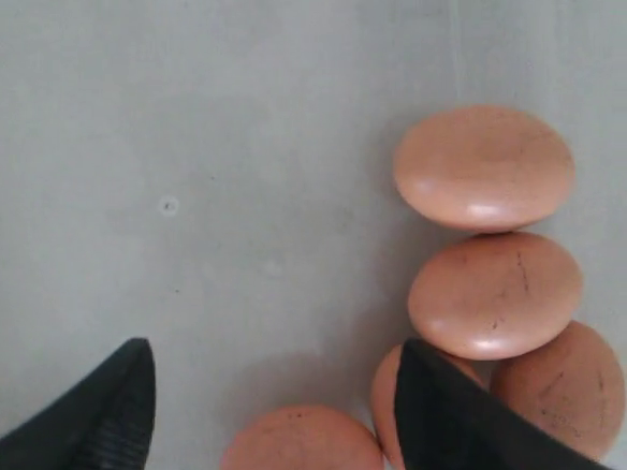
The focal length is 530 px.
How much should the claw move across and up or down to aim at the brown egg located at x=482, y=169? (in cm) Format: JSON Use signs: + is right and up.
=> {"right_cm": 6.1, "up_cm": 3.5}
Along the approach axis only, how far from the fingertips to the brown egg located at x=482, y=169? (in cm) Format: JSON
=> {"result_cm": 5.4}
